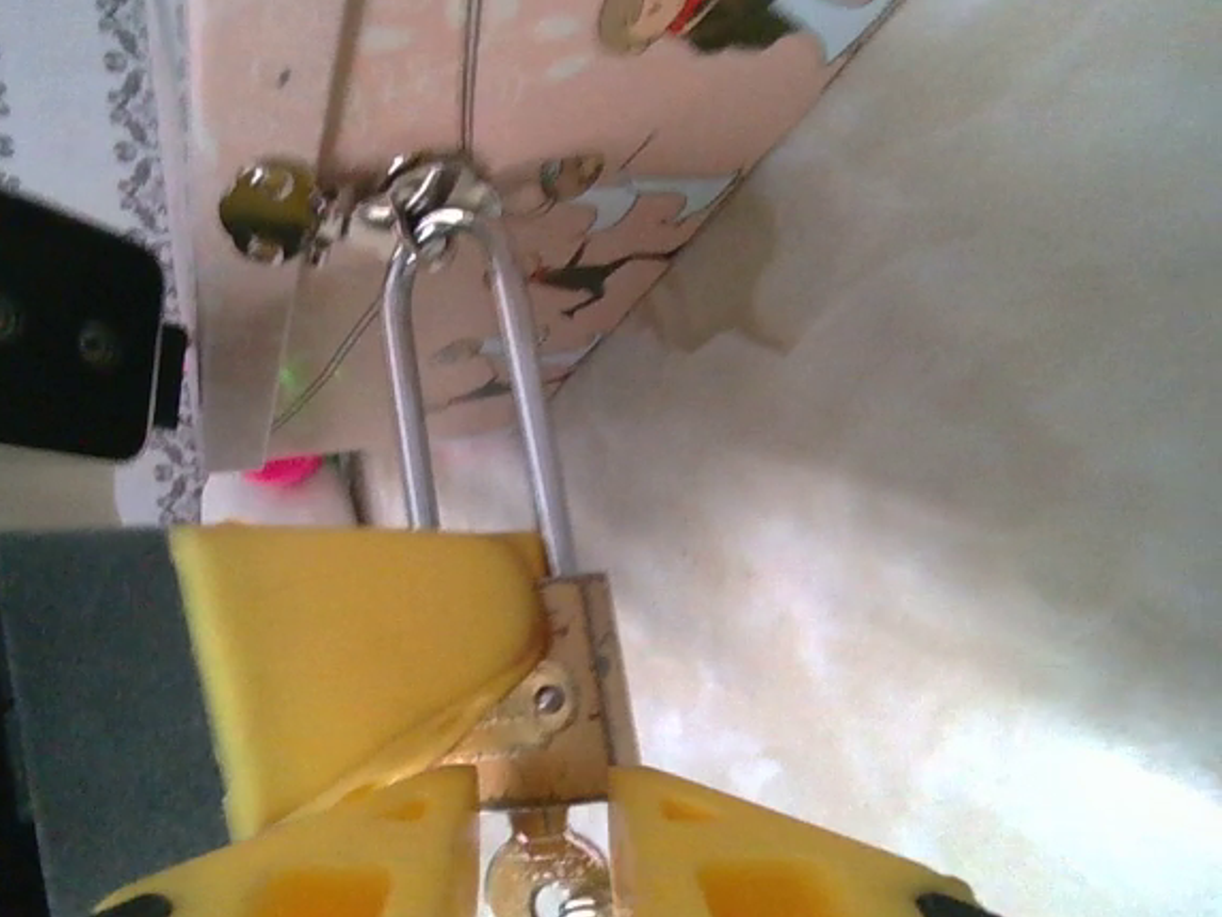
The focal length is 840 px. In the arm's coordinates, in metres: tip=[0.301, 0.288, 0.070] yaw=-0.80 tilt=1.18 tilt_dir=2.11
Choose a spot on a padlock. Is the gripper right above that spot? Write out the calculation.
Padlock: at (579, 674)
Going straight down, the gripper lands at: (931, 705)
Error right in the picture ≈ -0.003 m
Error up in the picture ≈ 0.013 m
Picture right, in the arm's axes = (cos(yaw), sin(yaw)) = (cos(-0.80), sin(-0.80)) = (0.697, -0.717)
Picture up, in the arm's axes = (-sin(yaw), cos(yaw)) = (0.717, 0.697)
Move = error right × picture right + error up × picture up = -0.003 × (0.697, -0.717) + 0.013 × (0.717, 0.697) = (0.007, 0.011) m
Goal = tip + move = (0.301, 0.288) + (0.007, 0.011) = (0.308, 0.299) m
Length of the move = √(0.007² + 0.011²) = 0.013 m
Lined up (within 0.02 m)? 0.013 < 0.02, so yes
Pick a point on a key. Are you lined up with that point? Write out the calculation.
Key: at (544, 892)
Going straight down, the gripper lands at: (931, 705)
Error right in the picture ≈ 0.000 m
Error up in the picture ≈ -0.011 m
Picture right, in the arm's axes = (cos(yaw), sin(yaw)) = (cos(-0.80), sin(-0.80)) = (0.697, -0.717)
Picture up, in the arm's axes = (-sin(yaw), cos(yaw)) = (0.717, 0.697)
Move = error right × picture right + error up × picture up = 0.000 × (0.697, -0.717) + (-0.011) × (0.717, 0.697) = (-0.008, -0.008) m
Goal = tip + move = (0.301, 0.288) + (-0.008, -0.008) = (0.293, 0.280) m
Length of the move = √((-0.008)² + (-0.008)²) = 0.011 m
Lined up (within 0.02 m)? 0.011 < 0.02, so yes
